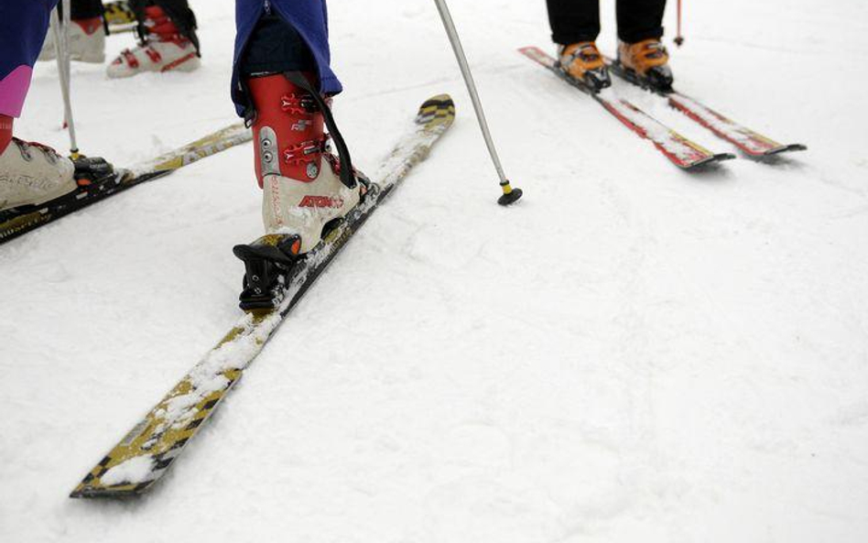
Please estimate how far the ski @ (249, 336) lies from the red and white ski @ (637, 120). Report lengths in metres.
1.7 m
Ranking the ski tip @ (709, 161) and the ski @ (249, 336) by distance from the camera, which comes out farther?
the ski tip
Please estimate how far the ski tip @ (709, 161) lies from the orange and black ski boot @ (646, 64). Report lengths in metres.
0.9 m
